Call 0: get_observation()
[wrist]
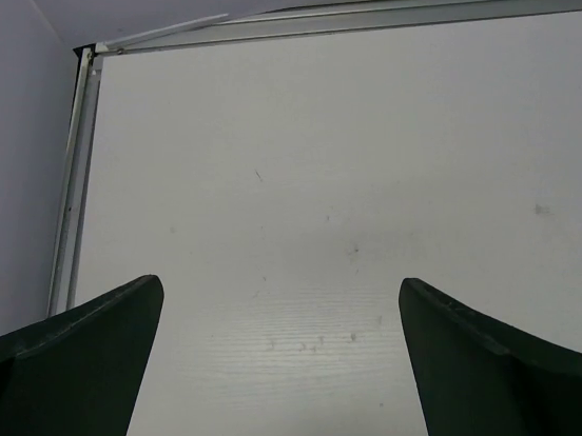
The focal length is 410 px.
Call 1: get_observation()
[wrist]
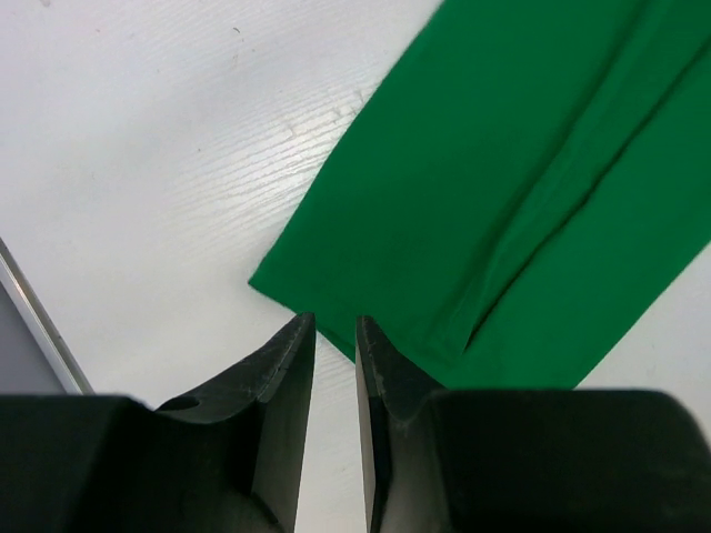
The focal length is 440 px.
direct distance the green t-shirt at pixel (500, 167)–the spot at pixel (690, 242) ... 5.2 in
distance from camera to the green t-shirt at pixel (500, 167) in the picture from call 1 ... 10.4 in
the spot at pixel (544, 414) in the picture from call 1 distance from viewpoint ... 1.3 in
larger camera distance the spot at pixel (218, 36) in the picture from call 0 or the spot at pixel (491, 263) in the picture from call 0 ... the spot at pixel (218, 36) in the picture from call 0
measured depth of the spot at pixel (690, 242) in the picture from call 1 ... 10.7 in
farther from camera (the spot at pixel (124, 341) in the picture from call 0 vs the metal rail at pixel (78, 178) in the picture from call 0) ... the metal rail at pixel (78, 178) in the picture from call 0
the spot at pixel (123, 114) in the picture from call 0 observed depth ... 19.8 in
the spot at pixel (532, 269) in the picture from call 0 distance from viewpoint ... 15.3 in
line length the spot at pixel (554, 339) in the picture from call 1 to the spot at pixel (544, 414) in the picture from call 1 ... 11.0 in
